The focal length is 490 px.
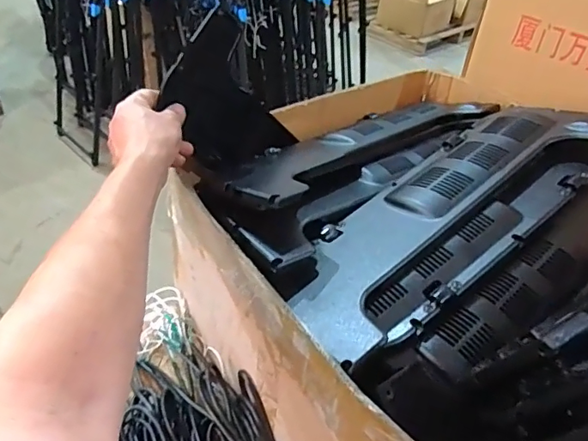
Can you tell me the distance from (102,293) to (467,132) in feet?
1.749

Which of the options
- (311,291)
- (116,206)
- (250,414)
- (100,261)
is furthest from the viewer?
(250,414)

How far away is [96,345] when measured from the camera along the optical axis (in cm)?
30.0

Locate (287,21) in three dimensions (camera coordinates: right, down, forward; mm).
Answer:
(-41, -1133, 2758)

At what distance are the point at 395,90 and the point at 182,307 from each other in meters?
0.518

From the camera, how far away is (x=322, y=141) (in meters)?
0.716

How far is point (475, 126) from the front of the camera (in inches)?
26.88

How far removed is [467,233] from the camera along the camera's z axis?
0.545 metres

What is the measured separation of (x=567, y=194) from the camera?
1.896 feet

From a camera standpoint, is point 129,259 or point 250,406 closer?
point 129,259

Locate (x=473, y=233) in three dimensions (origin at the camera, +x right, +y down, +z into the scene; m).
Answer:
(0.196, 0.015, 0.545)

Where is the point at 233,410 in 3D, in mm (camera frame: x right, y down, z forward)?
(-74, 233, 592)

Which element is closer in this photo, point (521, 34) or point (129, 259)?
point (129, 259)

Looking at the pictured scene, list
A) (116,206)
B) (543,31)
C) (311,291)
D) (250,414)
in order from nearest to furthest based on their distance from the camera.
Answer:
(116,206) < (311,291) < (250,414) < (543,31)

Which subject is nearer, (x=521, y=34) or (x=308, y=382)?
(x=308, y=382)

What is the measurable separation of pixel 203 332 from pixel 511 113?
21.28 inches

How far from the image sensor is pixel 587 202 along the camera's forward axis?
616 mm

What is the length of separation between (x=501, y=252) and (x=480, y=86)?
16.09 inches

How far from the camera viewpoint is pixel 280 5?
8.953 feet

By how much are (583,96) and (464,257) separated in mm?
360

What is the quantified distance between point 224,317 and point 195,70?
312 mm

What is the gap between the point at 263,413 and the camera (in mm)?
577

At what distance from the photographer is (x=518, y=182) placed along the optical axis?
0.589 meters
